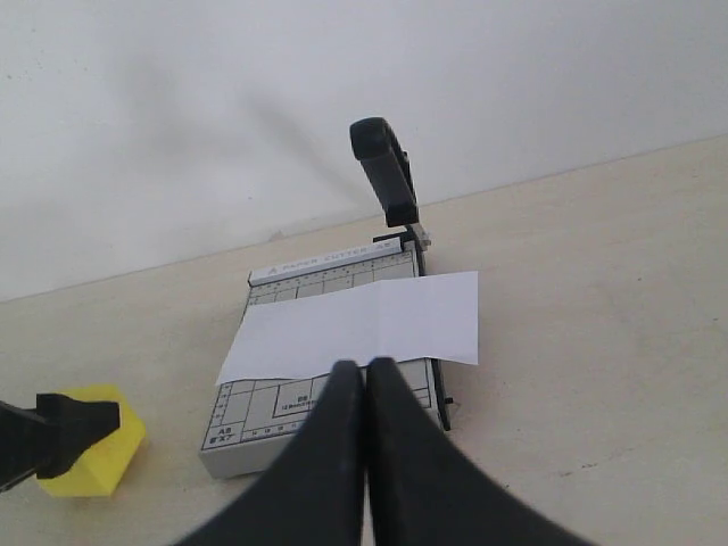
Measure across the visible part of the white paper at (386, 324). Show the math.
Actual size ≈ 21.8 cm
Edge pixels: (235, 336), (477, 317)
Size in the image = √((477 − 235)² + (336 − 317)²) = 243 px
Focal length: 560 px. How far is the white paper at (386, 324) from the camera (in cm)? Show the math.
Depth = focal length × actual size ÷ size in the image = 560 × 21.8 ÷ 243 = 50.2 cm
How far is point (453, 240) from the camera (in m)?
0.610
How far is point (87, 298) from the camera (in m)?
0.744
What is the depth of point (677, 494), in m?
0.326
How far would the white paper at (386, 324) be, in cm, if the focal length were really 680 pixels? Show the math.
Depth = focal length × actual size ÷ size in the image = 680 × 21.8 ÷ 243 = 61.0 cm
